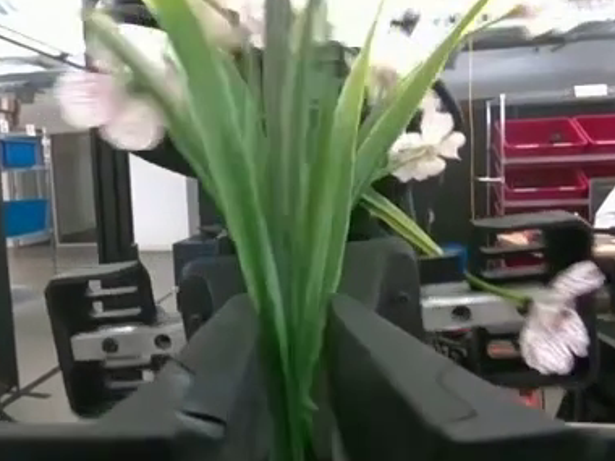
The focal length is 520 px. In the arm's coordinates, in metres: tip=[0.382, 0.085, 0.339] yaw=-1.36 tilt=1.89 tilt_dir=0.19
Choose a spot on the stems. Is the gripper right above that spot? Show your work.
Stems: pixel (288, 367)
Going straight down, the gripper lands at: (294, 312)
Error right in the picture ~ -0.002 m
Error up in the picture ~ -0.007 m
Picture right, in the arm's axes = (cos(yaw), sin(yaw)) = (cos(-1.36), sin(-1.36)) = (0.209, -0.978)
Picture up, in the arm's axes = (-sin(yaw), cos(yaw)) = (0.978, 0.209)
Move = error right * picture right + error up * picture up = -0.002 * (0.209, -0.978) + (-0.007) * (0.978, 0.209) = (-0.007, 0.000) m
Target = tip + move = (0.382, 0.085) + (-0.007, 0.000) = (0.375, 0.085) m
Distance to move = sqrt((-0.007)**2 + 0.000**2) = 0.007 m
Lined up (within 0.02 m)? 0.007 < 0.02, so yes
